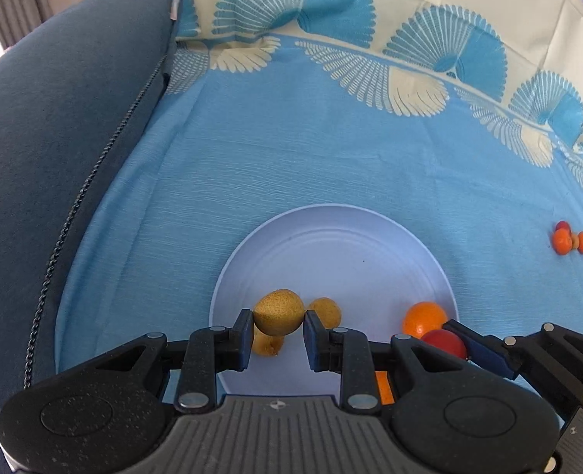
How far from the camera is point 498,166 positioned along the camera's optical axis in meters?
0.343

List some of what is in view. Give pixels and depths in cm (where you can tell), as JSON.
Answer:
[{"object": "light blue cloth", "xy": [288, 143], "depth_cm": 30.0}, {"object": "orange", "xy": [423, 317], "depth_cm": 19.6}, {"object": "tomato", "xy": [444, 342]}, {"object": "grey-blue cushion", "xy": [55, 143], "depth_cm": 16.5}, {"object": "yellow-brown fruit", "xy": [279, 309], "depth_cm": 13.2}, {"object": "white plate", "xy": [326, 243], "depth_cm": 23.9}]

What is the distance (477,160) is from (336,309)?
12.36 inches

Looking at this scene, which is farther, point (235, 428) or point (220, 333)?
point (220, 333)

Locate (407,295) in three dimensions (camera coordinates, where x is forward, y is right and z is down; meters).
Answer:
(0.228, 0.099, 0.049)

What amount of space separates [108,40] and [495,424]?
391 millimetres

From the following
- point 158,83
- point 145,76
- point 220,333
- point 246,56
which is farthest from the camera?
point 246,56

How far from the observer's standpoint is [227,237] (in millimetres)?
242

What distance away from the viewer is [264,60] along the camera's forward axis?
0.364 meters

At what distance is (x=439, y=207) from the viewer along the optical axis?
29.0cm

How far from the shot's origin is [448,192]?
0.301 meters

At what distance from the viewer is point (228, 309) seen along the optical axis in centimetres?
19.6

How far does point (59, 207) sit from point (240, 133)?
201mm

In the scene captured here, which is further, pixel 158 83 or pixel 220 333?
pixel 158 83

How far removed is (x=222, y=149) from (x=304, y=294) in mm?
172

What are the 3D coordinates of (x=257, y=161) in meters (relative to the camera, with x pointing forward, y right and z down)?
(0.284, -0.034, -0.077)

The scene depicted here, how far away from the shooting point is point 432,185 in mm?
303

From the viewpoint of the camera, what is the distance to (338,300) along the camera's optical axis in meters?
0.222
